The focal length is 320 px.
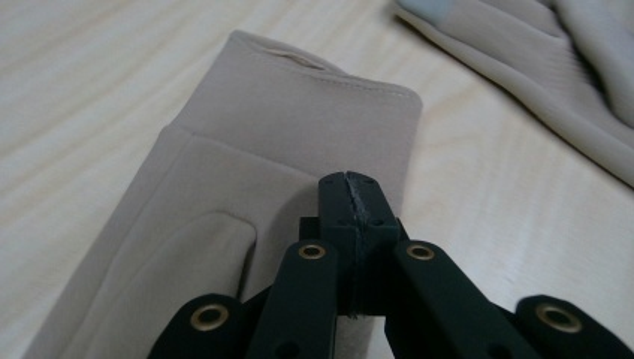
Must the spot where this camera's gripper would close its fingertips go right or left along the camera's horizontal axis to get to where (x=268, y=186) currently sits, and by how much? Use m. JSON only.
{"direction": "left", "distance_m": 0.025}

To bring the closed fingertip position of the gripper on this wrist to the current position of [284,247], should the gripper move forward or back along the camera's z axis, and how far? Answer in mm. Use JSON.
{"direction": "back", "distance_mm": 20}

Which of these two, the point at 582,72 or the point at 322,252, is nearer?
the point at 322,252

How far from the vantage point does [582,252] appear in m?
0.120

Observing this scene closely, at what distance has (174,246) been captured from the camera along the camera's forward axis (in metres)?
0.089

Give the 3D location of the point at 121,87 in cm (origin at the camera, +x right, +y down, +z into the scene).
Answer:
(-8.0, -3.8, 13.2)

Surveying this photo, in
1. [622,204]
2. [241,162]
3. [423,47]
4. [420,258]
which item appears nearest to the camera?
[420,258]

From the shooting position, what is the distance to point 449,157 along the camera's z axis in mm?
133

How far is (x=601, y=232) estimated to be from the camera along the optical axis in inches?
4.91

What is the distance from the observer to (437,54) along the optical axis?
0.526 feet

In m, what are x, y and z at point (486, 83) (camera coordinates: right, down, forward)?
(0.082, -0.046, 0.155)

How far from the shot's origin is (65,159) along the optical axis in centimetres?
11.6

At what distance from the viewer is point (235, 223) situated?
0.307 feet

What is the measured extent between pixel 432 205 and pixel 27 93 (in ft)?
0.539

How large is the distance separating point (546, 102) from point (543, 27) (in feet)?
0.128

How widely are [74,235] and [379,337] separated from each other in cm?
10.1

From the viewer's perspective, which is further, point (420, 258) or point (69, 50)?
point (69, 50)

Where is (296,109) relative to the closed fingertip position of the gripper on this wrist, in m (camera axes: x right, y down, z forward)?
(-0.018, -0.033, 0.010)

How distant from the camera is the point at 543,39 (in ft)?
0.483

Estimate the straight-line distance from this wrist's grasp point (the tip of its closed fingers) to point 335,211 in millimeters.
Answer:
31

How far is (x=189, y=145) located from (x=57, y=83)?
2.95 inches

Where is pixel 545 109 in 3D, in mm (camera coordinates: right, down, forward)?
(102, -31, 142)

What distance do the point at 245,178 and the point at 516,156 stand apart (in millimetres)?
114

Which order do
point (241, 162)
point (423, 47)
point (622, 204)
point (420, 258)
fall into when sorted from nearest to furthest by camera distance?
point (420, 258)
point (241, 162)
point (622, 204)
point (423, 47)

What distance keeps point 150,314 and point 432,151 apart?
4.49 inches

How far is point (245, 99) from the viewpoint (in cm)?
13.0

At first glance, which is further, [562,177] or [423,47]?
[423,47]
